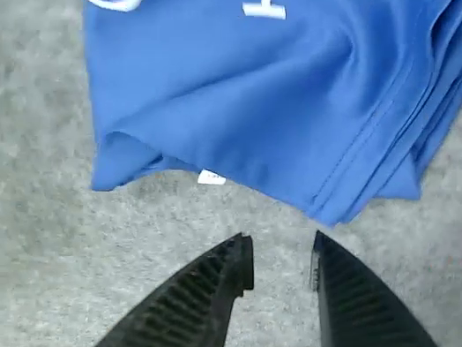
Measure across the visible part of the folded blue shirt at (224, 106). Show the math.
Physical span ~ 18.0 cm
Opposite edges: (92, 106), (460, 106)
Span in the image = 460 - 92 = 368 px
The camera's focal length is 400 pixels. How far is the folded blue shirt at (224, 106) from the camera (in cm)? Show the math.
Depth = focal length * physical span / span in the image = 400 * 18.0 / 368 = 19.6 cm
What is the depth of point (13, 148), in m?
0.22
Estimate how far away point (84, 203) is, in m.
0.23
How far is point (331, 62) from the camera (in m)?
0.18
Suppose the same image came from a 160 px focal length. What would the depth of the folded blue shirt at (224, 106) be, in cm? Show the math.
Depth = focal length * physical span / span in the image = 160 * 18.0 / 368 = 7.8 cm
